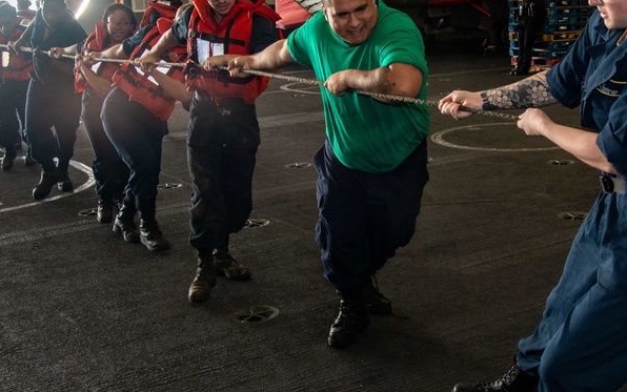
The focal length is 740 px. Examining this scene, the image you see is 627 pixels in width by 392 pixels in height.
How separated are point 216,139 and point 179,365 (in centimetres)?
148

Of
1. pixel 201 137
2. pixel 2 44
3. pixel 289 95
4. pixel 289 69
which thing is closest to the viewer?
pixel 201 137

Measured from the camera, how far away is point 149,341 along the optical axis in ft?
12.8

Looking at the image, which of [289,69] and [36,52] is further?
[289,69]

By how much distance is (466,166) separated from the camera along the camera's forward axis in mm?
7685

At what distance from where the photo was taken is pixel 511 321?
405cm

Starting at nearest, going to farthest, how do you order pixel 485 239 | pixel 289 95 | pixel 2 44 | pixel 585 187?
pixel 485 239, pixel 585 187, pixel 2 44, pixel 289 95

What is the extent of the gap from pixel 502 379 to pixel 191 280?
2.31 meters

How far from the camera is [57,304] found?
14.5 feet

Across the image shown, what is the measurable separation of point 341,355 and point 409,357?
33 centimetres

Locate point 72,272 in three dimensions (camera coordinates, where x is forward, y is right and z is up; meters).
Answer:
(4.99, -1.66, -0.53)

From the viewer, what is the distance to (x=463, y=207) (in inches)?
245

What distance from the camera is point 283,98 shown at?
13.9m

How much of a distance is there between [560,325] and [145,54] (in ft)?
11.6

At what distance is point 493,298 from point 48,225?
375 centimetres

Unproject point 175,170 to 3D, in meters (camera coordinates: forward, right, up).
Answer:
(8.08, -1.53, 0.28)

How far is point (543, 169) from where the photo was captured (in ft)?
24.1

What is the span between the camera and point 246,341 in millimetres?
3880

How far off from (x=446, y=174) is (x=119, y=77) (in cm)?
345

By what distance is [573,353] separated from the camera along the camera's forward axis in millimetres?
2431

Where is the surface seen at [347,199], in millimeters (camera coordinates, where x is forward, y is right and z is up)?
(3644, 163, -15)

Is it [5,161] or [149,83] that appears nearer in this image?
[149,83]

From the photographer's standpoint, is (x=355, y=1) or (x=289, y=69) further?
(x=289, y=69)
